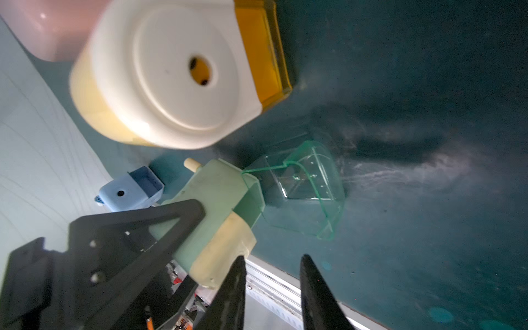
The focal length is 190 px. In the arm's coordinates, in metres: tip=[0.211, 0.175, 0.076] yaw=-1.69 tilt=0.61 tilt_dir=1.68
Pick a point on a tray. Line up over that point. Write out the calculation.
Tray: pixel (309, 194)
Where the gripper would land: (319, 188)
Offset right in the picture ~ -0.008 m
Offset up in the picture ~ -0.009 m
Picture right, in the arm's axes = (cos(yaw), sin(yaw)) = (cos(-1.69), sin(-1.69)) = (-0.119, -0.993)
Picture up, in the arm's axes = (-sin(yaw), cos(yaw)) = (0.993, -0.119)
Move = offset right * picture right + offset up * picture up = -0.008 * (-0.119, -0.993) + (-0.009) * (0.993, -0.119) = (-0.008, 0.009) m
New position = tip + move = (0.211, 0.175) + (-0.008, 0.009) = (0.203, 0.184) m
Length of the move = sqrt((-0.008)**2 + 0.009**2) = 0.012 m
Lined up already (within 0.02 m)? 0.012 < 0.02, so yes
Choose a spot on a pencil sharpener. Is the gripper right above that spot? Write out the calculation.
Pencil sharpener: pixel (217, 188)
Where the gripper would land: (319, 188)
Offset right in the picture ~ -0.071 m
Offset up in the picture ~ -0.005 m
Picture right, in the arm's axes = (cos(yaw), sin(yaw)) = (cos(-1.69), sin(-1.69)) = (-0.119, -0.993)
Picture up, in the arm's axes = (-sin(yaw), cos(yaw)) = (0.993, -0.119)
Move = offset right * picture right + offset up * picture up = -0.071 * (-0.119, -0.993) + (-0.005) * (0.993, -0.119) = (0.003, 0.071) m
New position = tip + move = (0.211, 0.175) + (0.003, 0.071) = (0.214, 0.246) m
Length of the move = sqrt(0.003**2 + 0.071**2) = 0.071 m
Lined up (within 0.02 m)? 0.071 >= 0.02, so no
